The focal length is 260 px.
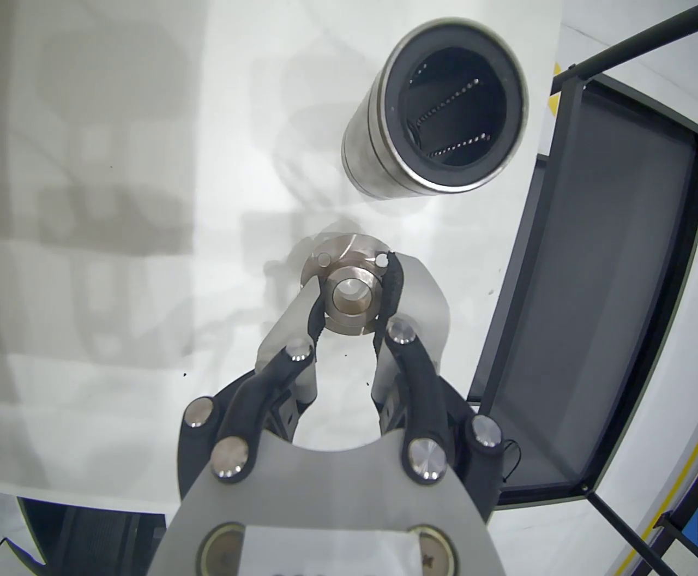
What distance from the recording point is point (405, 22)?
126 mm

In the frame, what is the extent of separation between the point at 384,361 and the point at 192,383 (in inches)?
5.65

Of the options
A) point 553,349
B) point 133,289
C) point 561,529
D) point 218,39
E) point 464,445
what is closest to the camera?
point 464,445

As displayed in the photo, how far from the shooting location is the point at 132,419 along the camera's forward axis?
0.554ft

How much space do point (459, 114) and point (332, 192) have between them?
2.87 inches

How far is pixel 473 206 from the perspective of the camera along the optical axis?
0.528 ft

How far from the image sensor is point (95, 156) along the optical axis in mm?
126

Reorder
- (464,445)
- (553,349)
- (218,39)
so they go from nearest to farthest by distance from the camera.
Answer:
1. (464,445)
2. (218,39)
3. (553,349)

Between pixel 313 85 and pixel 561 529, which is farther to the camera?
pixel 561 529

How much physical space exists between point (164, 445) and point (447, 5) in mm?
328

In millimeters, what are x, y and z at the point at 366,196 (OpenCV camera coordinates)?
(15, -48, 150)

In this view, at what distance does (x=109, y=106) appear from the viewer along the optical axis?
120mm

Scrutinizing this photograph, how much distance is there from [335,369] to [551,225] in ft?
1.442

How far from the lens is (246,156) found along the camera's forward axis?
0.444ft

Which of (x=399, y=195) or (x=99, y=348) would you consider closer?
(x=399, y=195)

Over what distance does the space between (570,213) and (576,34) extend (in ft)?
2.854

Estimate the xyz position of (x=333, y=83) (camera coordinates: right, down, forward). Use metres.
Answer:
(-0.004, -0.103, 0.131)

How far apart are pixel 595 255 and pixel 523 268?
143mm

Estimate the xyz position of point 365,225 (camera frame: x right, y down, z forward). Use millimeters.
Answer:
(15, -32, 155)

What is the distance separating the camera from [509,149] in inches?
3.30

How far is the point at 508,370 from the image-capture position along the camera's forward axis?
0.455 m

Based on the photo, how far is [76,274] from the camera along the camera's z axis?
140 mm

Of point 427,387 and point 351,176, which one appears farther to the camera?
point 351,176
